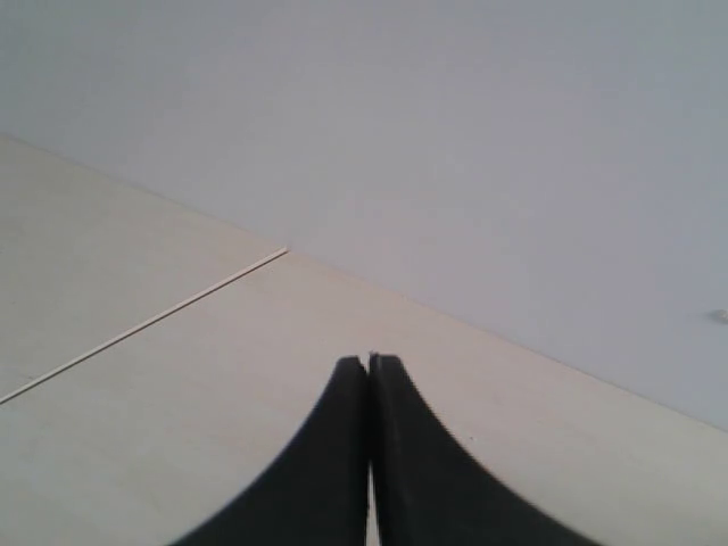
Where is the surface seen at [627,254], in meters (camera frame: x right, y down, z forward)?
(0.243, 0.006, 0.517)

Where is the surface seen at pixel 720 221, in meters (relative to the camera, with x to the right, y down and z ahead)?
(0.302, -0.022, 0.476)

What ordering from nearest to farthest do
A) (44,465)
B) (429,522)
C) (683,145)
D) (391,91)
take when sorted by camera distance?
(429,522) < (44,465) < (683,145) < (391,91)

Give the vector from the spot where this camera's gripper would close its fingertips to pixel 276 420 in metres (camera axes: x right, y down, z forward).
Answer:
(-0.068, 0.104, 0.322)

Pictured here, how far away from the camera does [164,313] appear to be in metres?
0.534

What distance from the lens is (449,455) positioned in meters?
0.079

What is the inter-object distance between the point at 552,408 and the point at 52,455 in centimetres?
42.4

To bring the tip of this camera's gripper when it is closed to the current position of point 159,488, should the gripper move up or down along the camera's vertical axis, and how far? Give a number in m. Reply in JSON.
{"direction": "down", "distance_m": 0.122}

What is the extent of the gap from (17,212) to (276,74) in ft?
1.111

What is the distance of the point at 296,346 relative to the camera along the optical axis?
539mm

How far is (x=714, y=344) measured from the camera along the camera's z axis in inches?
20.51

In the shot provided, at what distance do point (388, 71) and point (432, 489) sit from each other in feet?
1.645

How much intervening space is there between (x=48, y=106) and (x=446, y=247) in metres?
0.535

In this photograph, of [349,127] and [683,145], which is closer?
[683,145]

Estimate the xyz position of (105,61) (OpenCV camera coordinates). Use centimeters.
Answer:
(-29.7, -21.5, 65.4)

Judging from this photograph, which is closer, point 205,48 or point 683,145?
point 683,145

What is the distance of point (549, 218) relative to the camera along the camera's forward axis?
0.530 m

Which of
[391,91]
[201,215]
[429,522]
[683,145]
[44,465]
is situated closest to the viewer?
[429,522]

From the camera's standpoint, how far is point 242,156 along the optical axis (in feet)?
2.087

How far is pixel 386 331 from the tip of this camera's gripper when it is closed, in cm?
48.9

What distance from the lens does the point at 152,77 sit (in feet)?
2.093

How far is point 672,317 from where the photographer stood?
52.6 cm

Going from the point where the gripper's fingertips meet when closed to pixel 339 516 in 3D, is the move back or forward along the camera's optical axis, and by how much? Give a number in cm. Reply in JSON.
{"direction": "back", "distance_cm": 5.6}

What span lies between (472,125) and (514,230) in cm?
11.0

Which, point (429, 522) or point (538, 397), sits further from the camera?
point (538, 397)

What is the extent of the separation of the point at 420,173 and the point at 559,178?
0.430 feet

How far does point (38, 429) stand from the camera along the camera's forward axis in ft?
1.245
